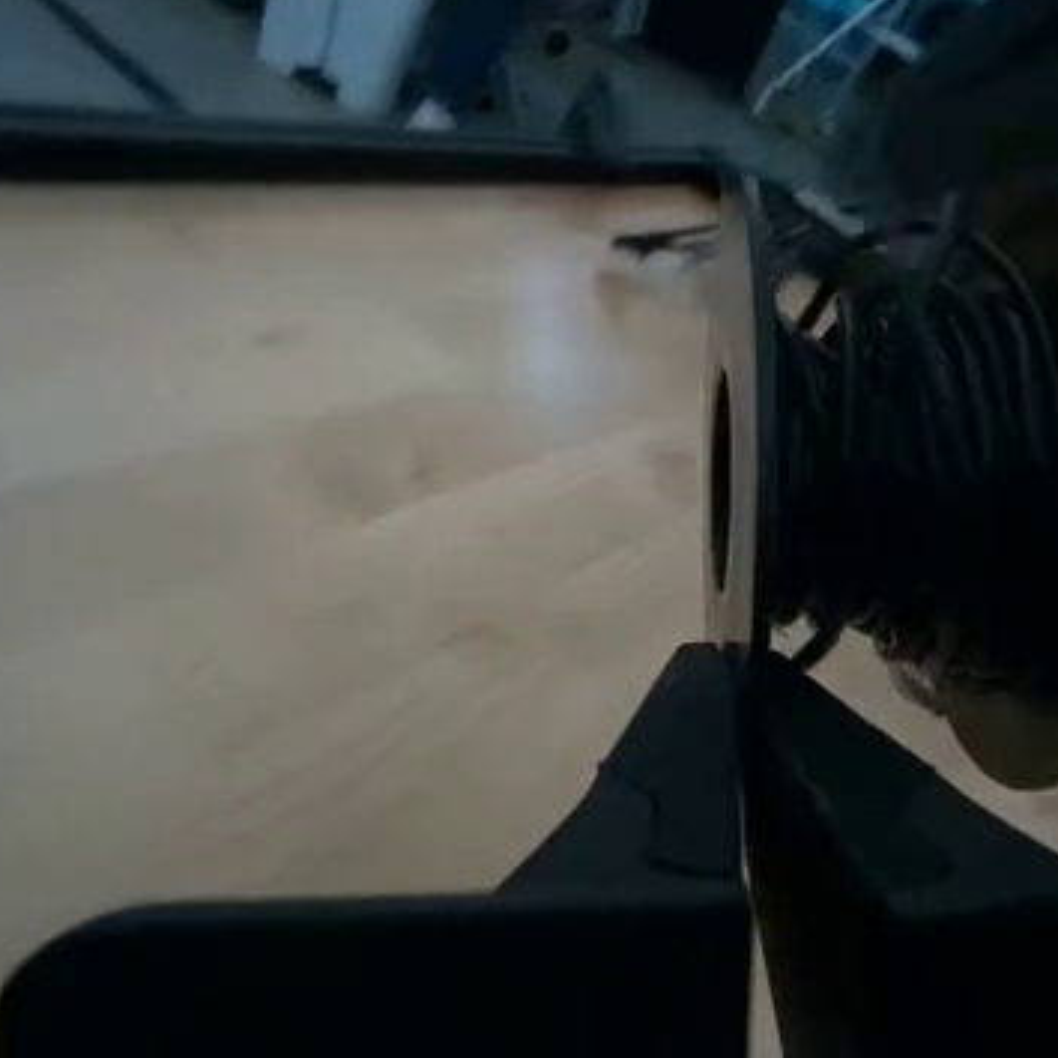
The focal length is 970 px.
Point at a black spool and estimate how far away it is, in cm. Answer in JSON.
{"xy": [996, 584], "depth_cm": 11.2}
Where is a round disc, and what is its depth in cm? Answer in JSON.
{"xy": [1029, 730], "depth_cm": 11.5}
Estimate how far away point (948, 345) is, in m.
0.11
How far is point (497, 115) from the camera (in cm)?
283.2
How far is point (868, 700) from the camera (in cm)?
31.6
